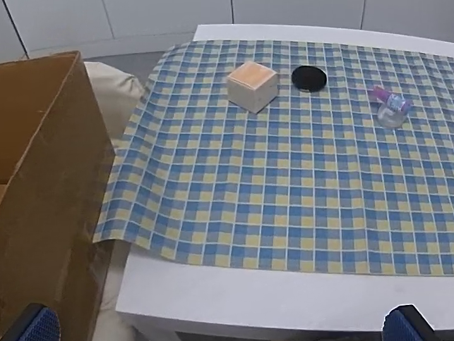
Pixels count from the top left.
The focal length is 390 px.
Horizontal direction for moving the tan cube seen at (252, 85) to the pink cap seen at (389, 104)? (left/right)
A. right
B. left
A.
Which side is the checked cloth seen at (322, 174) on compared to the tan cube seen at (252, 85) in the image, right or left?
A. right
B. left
A.
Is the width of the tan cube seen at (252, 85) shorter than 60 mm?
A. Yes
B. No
B.
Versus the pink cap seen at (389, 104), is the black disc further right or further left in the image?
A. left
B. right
A.
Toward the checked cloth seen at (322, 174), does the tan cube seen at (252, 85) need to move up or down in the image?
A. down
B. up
A.
